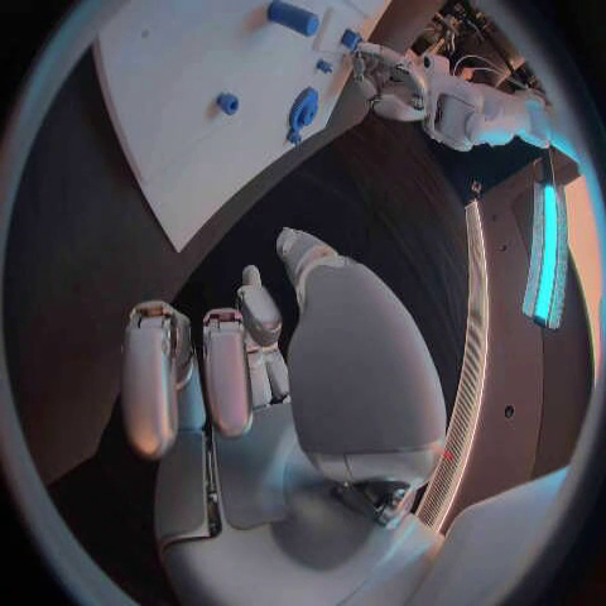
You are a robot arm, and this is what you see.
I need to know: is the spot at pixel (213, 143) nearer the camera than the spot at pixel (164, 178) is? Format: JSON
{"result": false}

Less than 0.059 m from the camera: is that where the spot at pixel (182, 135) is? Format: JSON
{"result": false}

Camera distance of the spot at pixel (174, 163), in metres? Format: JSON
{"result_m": 0.102}

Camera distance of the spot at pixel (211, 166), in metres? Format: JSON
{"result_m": 0.147}

